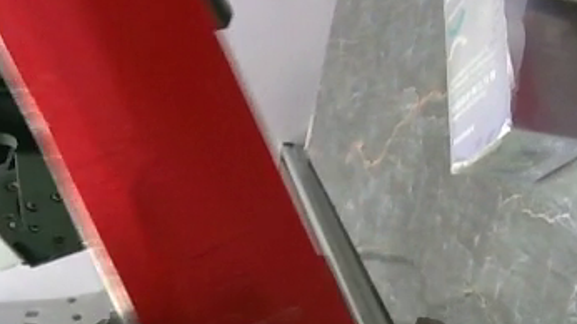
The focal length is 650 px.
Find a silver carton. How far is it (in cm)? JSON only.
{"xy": [519, 62], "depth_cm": 23.1}
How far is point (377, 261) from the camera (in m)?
0.435
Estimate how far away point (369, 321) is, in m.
0.428
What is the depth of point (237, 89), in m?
0.119
